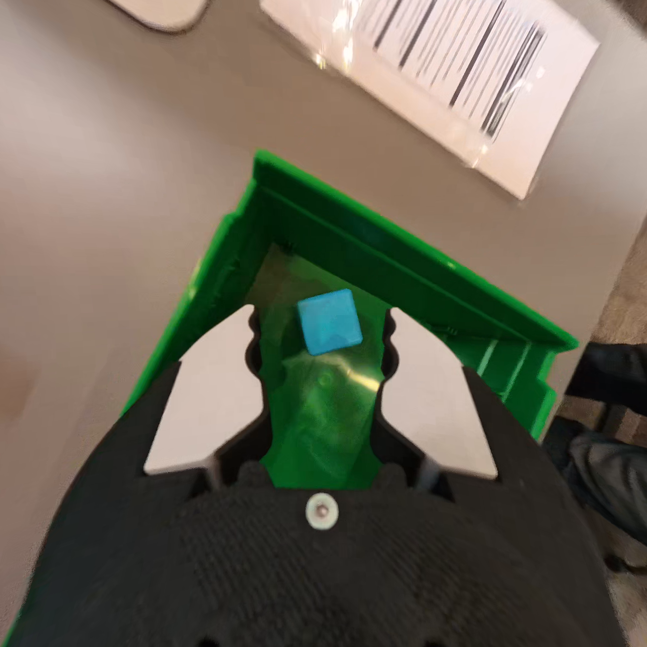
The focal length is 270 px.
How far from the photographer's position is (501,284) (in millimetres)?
272

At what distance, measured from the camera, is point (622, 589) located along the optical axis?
1243 mm

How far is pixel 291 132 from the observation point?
227 mm

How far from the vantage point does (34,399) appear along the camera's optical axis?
20.1 centimetres

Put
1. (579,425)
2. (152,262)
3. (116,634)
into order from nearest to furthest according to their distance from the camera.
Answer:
1. (116,634)
2. (152,262)
3. (579,425)

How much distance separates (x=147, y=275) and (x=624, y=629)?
2.359 metres

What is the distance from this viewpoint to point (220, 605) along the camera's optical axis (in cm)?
4.0

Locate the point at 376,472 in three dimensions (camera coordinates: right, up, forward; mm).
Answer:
(49, -137, 250)

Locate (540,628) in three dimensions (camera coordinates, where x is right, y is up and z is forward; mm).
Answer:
(31, -43, 39)

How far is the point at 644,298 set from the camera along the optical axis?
121.5 centimetres

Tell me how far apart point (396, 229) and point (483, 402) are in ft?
0.312

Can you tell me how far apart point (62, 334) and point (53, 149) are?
13.4 cm

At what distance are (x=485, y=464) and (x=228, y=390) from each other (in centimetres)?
6.9

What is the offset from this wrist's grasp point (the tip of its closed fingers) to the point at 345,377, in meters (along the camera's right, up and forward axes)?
(0.020, -0.056, 0.098)

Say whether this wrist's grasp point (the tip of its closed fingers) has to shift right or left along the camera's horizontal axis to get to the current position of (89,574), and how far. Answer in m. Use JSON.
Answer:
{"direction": "left", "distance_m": 0.039}

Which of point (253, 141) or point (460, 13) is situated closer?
point (253, 141)

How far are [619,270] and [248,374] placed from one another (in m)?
0.414

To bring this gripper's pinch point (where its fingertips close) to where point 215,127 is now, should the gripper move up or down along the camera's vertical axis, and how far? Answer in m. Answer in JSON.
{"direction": "up", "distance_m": 0.149}

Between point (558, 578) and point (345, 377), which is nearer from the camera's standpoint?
point (558, 578)

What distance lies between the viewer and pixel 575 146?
0.916ft

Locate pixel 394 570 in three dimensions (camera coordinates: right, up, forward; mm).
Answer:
(11, -40, 43)

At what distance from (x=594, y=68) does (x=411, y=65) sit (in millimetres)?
205

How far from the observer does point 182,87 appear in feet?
0.688

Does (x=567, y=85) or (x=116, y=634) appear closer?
(x=116, y=634)

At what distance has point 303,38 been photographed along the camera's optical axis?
0.223m

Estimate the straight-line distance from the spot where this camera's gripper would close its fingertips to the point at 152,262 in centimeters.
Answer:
15.5

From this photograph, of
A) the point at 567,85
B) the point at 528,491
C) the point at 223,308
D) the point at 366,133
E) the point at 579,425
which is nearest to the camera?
the point at 528,491
